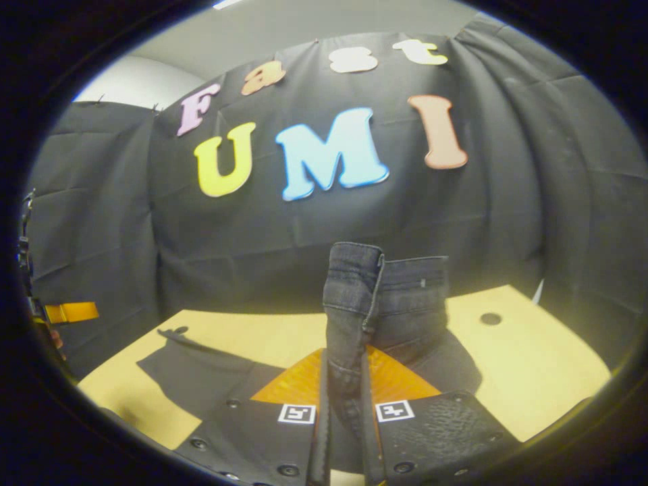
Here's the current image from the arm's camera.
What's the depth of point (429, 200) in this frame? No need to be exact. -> 46 centimetres
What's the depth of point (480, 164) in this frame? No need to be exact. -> 41 centimetres
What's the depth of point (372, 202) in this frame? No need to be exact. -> 49 centimetres
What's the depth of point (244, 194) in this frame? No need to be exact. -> 57 centimetres
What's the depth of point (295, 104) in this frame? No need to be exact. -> 51 centimetres
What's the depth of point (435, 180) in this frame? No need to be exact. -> 45 centimetres
